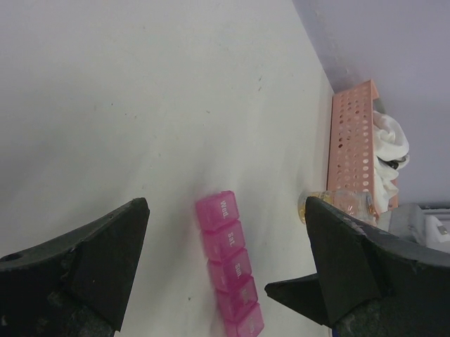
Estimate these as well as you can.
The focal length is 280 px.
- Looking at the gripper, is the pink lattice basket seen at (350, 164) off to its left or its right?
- Right
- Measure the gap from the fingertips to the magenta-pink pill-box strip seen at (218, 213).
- 3.7 inches
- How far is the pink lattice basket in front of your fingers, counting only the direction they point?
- 9.5 inches
